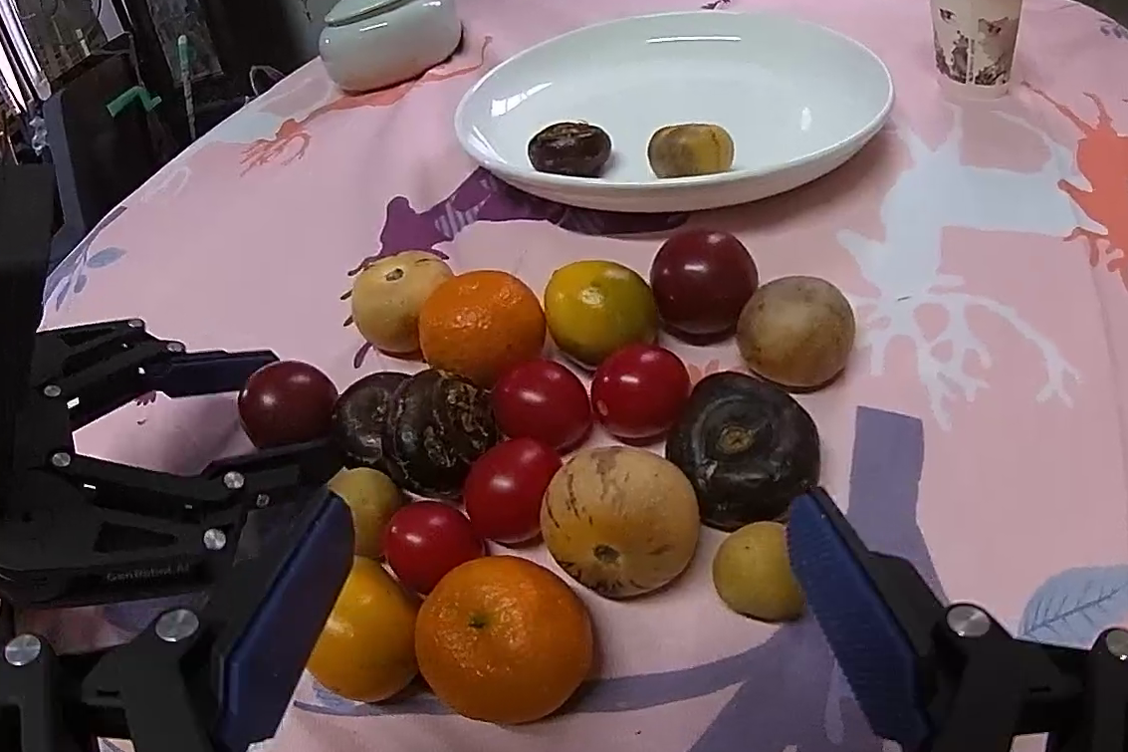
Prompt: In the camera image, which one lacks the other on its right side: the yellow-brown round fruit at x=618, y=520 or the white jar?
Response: The yellow-brown round fruit.

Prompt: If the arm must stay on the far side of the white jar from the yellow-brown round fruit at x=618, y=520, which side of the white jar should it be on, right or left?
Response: Left.

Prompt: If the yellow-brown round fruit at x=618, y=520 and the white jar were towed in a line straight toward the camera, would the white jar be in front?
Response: No.

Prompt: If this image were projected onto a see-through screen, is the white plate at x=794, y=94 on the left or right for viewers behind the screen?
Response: Left.

